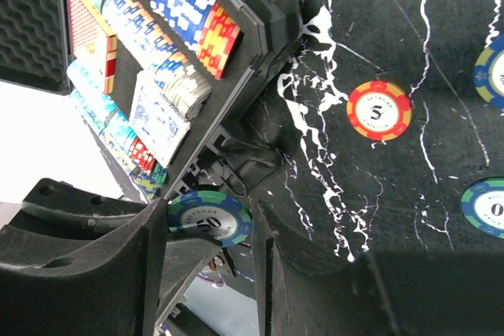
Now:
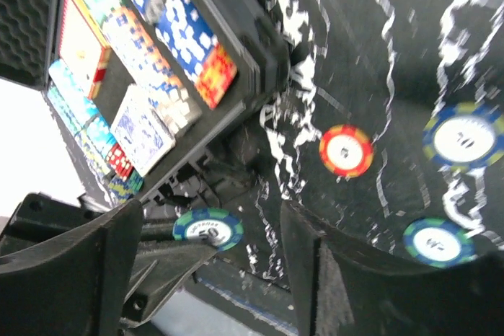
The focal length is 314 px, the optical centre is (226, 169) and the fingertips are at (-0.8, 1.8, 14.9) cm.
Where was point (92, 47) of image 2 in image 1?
[99, 38]
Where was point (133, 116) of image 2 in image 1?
[145, 104]
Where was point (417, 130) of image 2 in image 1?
[464, 71]
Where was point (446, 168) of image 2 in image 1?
out of view
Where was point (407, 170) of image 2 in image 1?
[456, 123]
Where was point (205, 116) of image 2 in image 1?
[214, 90]
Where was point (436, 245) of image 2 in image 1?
out of view
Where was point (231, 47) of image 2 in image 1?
[229, 3]
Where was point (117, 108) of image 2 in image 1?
[131, 99]
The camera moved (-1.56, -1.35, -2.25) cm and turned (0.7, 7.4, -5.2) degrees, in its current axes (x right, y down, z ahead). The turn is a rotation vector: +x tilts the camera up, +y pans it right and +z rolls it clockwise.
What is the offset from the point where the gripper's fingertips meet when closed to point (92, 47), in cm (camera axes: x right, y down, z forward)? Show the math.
In image 1: (99, 38)
Lens distortion: small
Corrected for the turn = (99, 38) rotated by (-0.7, -7.4, 5.2) degrees = (63, 21)
Parallax in x = 63 - 92 = -29 px
Pixels from centre = 63 - 226 = -163 px
Depth = (focal length * move right - pixels from centre * move ahead) / parallax = (314 * (-1.56) - (-163) * (-2.25)) / (-29) = (-489.84 - 366.75) / (-29) = -856.59 / (-29) = 29.5 cm
Right of the camera = (x - centre x) * depth / focal length = (92 - 226) * 29.5 / 314 = -12.6 cm
Down from the camera = (y - centre y) * depth / focal length = (47 - 169) * 29.5 / 314 = -11.5 cm
From the fingertips = (right, down, depth) - fingertips = (-12.6, -11.5, 29.5) - (-0.8, 1.8, 14.9) = (-11.8, -13.3, 14.6) cm
Between the fingers? no
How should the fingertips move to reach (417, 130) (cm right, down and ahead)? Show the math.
In image 1: (464, 71)
Lens distortion: small
Corrected for the turn = (464, 71) rotated by (-0.7, -7.4, 5.2) degrees = (412, 101)
Parallax in y = 101 - 130 = -29 px
Pixels from centre = 101 - 169 = -68 px
Depth = (focal length * move down - pixels from centre * move ahead) / parallax = (314 * (-1.35) - (-68) * (-2.25)) / (-29) = (-423.9 - 153) / (-29) = -576.9 / (-29) = 19.9 cm
Right of the camera = (x - centre x) * depth / focal length = (417 - 226) * 19.9 / 314 = 12.1 cm
Down from the camera = (y - centre y) * depth / focal length = (130 - 169) * 19.9 / 314 = -2.5 cm
From the fingertips = (right, down, depth) - fingertips = (12.1, -2.5, 19.9) - (-0.8, 1.8, 14.9) = (12.9, -4.3, 5.0) cm
Between the fingers? no
